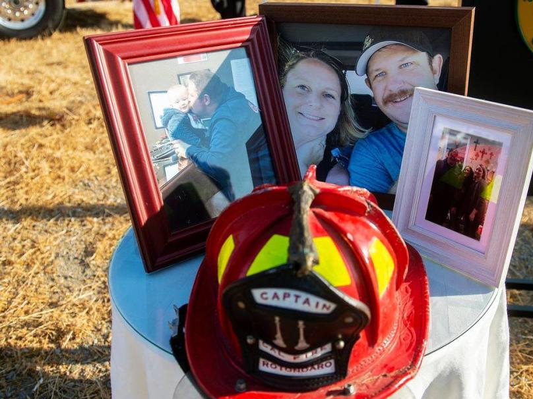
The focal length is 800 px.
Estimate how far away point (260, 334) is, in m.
0.865
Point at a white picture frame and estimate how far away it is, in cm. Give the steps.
Location: (454, 186)
Edges: (462, 273), (468, 97)
Size in the image = √((468 − 462)² + (273 − 97)²) = 176 px
Physical size ≈ 23.0 cm
Depth = focal length × physical size ÷ size in the image = 800 × 23.0 ÷ 176 = 104.5 cm
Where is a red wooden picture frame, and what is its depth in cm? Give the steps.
Location: (132, 127)
Edges: (146, 269), (201, 22)
Size in the image = √((201 − 146)² + (269 − 22)²) = 253 px
Physical size ≈ 32.8 cm
Depth = focal length × physical size ÷ size in the image = 800 × 32.8 ÷ 253 = 103.7 cm
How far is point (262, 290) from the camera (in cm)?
82.0
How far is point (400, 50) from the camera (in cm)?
112.4
